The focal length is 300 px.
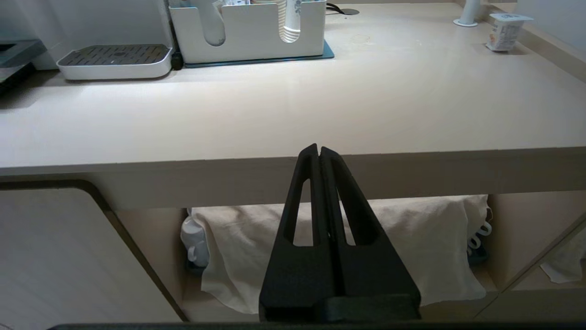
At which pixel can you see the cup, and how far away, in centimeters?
[505, 32], 59.3 centimeters

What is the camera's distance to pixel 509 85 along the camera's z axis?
1.707 ft

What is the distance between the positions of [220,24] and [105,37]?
237 millimetres

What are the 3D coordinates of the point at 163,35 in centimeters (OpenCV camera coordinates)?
(-24.8, -25.6, 57.3)

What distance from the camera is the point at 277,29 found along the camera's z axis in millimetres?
553

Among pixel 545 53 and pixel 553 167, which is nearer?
pixel 553 167

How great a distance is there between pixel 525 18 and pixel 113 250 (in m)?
0.880

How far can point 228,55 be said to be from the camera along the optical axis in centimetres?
57.4

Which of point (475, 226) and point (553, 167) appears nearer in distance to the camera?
point (553, 167)

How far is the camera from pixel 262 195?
43.1 centimetres

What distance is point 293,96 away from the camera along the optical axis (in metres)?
0.491

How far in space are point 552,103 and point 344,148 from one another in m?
0.366

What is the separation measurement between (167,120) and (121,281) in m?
0.353

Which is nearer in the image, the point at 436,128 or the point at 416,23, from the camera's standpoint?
the point at 436,128

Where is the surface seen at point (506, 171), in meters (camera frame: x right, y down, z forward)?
(0.306, 0.004, 0.422)

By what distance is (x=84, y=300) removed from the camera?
0.627 metres

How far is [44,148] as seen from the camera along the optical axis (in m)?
0.398

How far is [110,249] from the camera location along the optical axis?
0.498 m
